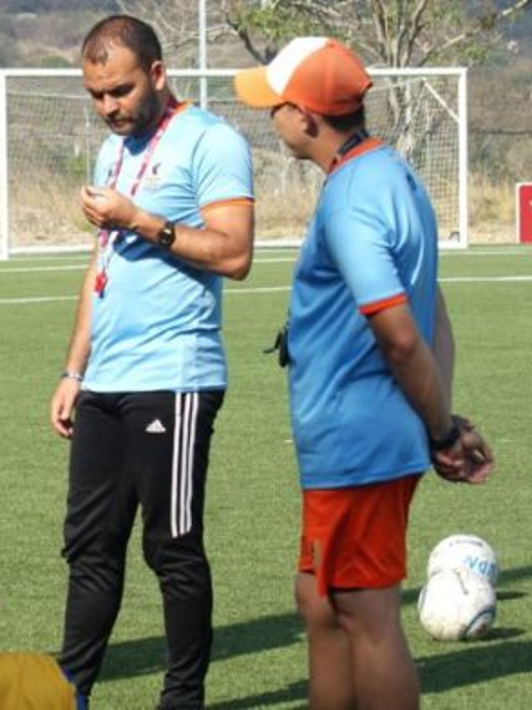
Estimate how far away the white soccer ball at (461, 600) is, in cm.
1269.1
